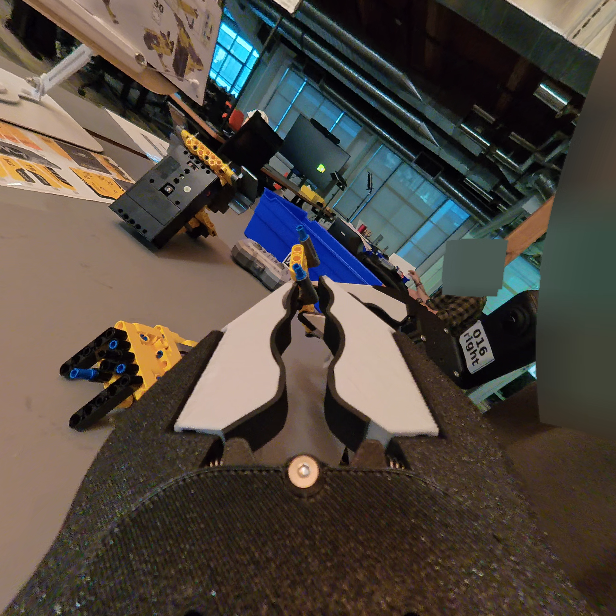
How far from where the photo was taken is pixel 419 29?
3284 millimetres

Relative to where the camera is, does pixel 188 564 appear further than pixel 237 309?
No

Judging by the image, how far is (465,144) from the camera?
4015 mm

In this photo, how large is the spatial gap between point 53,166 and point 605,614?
0.53 m

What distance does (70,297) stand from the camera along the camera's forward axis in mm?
185

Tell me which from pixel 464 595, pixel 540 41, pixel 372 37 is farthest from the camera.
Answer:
pixel 372 37

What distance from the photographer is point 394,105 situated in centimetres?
439.1

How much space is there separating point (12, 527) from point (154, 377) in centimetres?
7.0

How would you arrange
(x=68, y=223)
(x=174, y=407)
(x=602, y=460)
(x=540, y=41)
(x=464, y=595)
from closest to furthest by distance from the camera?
(x=464, y=595) < (x=174, y=407) < (x=602, y=460) < (x=68, y=223) < (x=540, y=41)

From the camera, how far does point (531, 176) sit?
3.26 metres

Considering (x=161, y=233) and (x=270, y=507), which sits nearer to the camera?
(x=270, y=507)

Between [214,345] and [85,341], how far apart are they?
140mm

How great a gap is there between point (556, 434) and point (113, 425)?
289mm

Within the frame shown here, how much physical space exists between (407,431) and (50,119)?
551 millimetres

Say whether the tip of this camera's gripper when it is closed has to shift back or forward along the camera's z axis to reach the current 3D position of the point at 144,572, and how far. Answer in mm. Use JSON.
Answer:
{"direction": "back", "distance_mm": 113}

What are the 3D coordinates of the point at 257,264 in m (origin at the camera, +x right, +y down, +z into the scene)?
(-0.079, -0.068, 0.404)

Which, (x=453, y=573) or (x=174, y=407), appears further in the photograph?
(x=174, y=407)

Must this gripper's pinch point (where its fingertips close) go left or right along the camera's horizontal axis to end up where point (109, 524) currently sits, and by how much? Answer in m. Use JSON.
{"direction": "left", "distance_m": 0.037}

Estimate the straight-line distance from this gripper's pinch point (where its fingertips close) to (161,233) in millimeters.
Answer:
211

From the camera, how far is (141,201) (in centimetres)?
27.4

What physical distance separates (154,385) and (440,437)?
7.8 centimetres

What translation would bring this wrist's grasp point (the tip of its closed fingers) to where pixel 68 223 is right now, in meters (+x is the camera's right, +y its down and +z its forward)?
(-0.219, -0.063, 0.084)

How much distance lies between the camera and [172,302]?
251 mm

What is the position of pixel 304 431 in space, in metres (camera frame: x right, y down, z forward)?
(-0.003, 0.116, 0.243)

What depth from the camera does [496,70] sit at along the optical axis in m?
3.00

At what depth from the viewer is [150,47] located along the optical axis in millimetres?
318

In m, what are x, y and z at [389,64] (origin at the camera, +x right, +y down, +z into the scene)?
(1.199, -3.556, 3.781)
